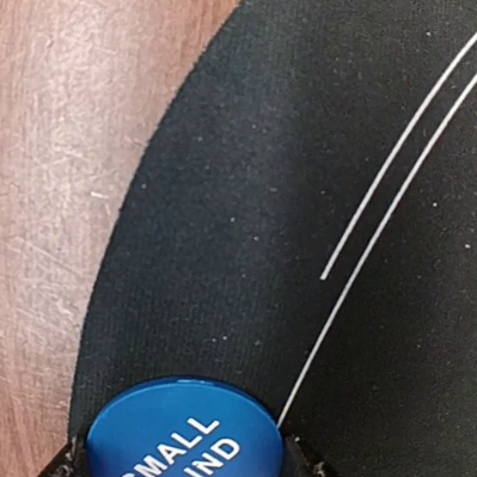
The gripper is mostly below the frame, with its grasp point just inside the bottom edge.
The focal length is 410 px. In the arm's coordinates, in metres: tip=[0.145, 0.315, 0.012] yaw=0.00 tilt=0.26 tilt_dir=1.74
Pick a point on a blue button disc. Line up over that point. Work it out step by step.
Blue button disc: pixel (187, 451)
Spot straight below the gripper: (187, 462)
Gap right in the picture ~ 0.001 m
Gap up in the picture ~ 0.007 m
Picture right, in the arm's axes = (cos(yaw), sin(yaw)) = (cos(0.00), sin(0.00)) = (1.000, 0.000)
Picture up, in the arm's axes = (-sin(yaw), cos(yaw)) = (0.000, 1.000)
Move = gap right * picture right + gap up * picture up = 0.001 * (1.000, 0.000) + 0.007 * (0.000, 1.000) = (0.001, 0.007) m
Target = tip + move = (0.145, 0.315) + (0.001, 0.007) = (0.146, 0.322) m
Distance to move = sqrt(0.001**2 + 0.007**2) = 0.007 m
Lined up to begin with (within 0.02 m)? 0.007 < 0.02, so yes
